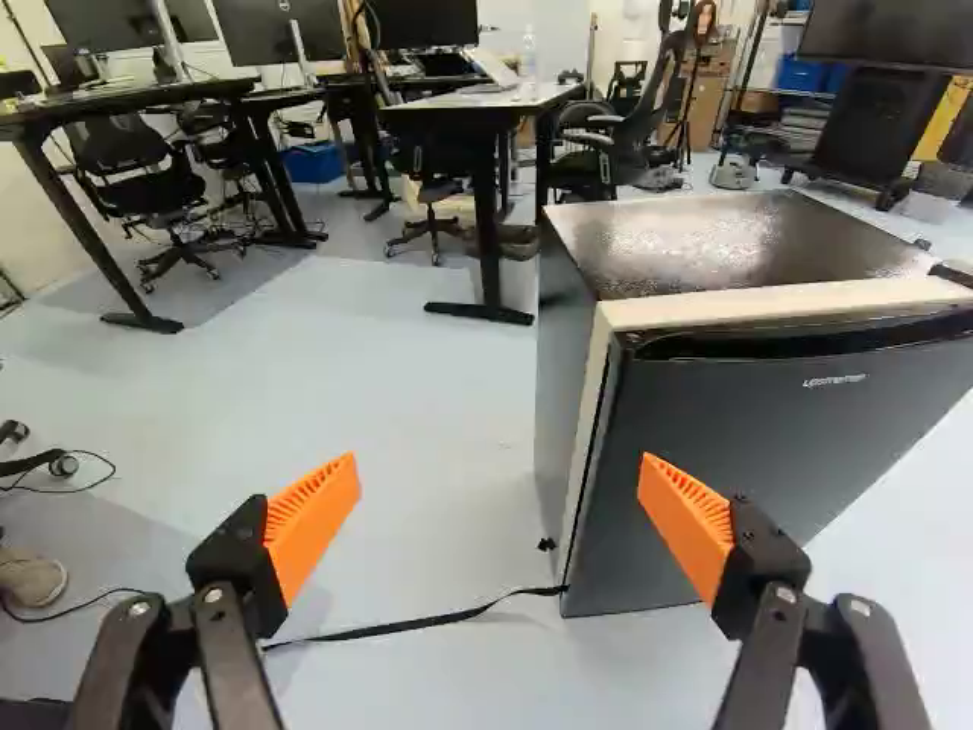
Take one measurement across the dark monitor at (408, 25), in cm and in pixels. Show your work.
True size ≈ 56.0 cm
Edges: (368, 25), (478, 25)
Size in the image = 478 - 368 = 110 px
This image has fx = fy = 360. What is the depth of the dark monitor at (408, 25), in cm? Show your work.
Depth = focal length * true size / size in the image = 360 * 56.0 / 110 = 183.3 cm
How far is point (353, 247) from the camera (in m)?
2.63
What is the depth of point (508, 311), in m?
1.73
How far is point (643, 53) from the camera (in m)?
2.60
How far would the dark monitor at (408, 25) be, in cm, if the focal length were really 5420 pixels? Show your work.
Depth = focal length * true size / size in the image = 5420 * 56.0 / 110 = 2759.3 cm
